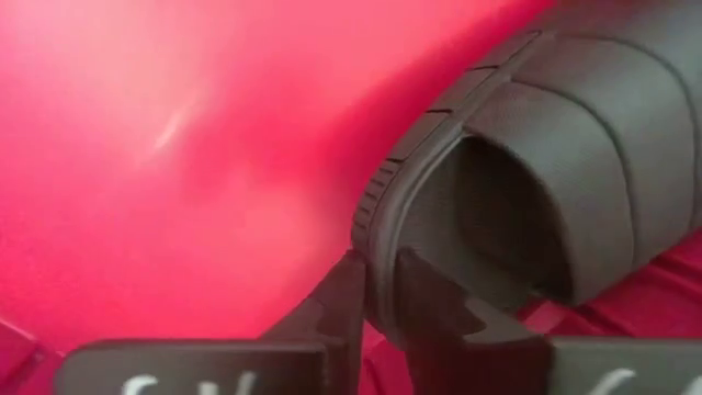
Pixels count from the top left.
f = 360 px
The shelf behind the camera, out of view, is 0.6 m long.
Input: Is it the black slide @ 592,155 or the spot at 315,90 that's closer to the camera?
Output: the black slide @ 592,155
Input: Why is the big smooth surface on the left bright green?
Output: It isn't green; that surface is a bright pinkish red.
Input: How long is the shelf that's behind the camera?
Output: 0.6 m
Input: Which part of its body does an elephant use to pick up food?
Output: Its trunk
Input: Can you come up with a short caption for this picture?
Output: Gripper holding a dark slip-on sandal
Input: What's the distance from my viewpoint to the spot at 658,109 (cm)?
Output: 9.8 cm
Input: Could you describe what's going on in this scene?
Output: Two dark gripper fingers reach in from the bottom and close around the rim of a dark open-toed slide sandal. Behind it is a smooth, shiny pinkish-red surface, with a ridged red area at the lower right. Parts of white markings show on the gripper along the bottom edge.
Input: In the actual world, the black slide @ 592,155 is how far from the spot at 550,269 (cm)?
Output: 5.2 cm
